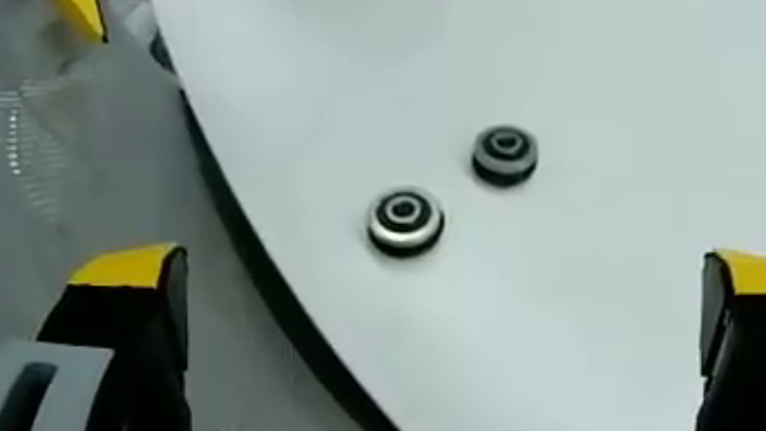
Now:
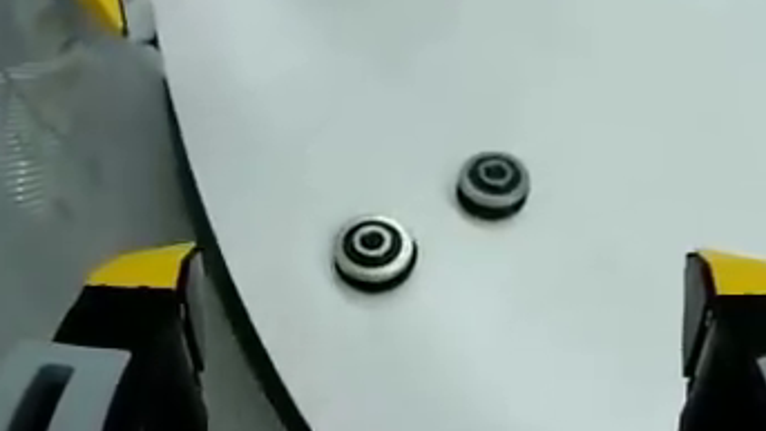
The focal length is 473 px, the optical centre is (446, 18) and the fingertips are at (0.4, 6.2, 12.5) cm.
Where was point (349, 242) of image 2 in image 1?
[382, 212]
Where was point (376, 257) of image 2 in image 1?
[407, 224]
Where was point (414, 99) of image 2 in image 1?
[421, 85]
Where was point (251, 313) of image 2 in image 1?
[292, 286]
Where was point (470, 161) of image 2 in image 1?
[482, 134]
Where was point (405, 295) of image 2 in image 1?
[435, 259]
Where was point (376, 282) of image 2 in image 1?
[408, 247]
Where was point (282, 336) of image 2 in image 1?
[324, 302]
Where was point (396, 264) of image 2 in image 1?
[426, 230]
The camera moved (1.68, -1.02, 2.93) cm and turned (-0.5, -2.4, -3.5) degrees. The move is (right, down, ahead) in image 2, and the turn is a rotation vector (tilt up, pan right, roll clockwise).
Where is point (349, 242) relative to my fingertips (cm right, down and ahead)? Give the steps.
Same point in image 1: (382, 212)
Lens distortion: too large to triangulate
Estimated depth: about 21.9 cm
Right of the camera: about -4.9 cm
Down from the camera: about 11.4 cm
From the fingertips = (right, down, depth) - fingertips = (-4.9, 11.4, 21.9) - (0.4, 6.2, 12.5) = (-5.3, 5.2, 9.4) cm
If I closed now, would that point be between the fingertips? no
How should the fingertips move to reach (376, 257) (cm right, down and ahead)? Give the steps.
Same point in image 1: (407, 224)
Lens distortion: too large to triangulate
Estimated depth: about 21.0 cm
Right of the camera: about -3.4 cm
Down from the camera: about 11.8 cm
From the fingertips = (right, down, depth) - fingertips = (-3.4, 11.8, 21.0) - (0.4, 6.2, 12.5) = (-3.8, 5.6, 8.5) cm
If I closed now, would that point be between the fingertips? no
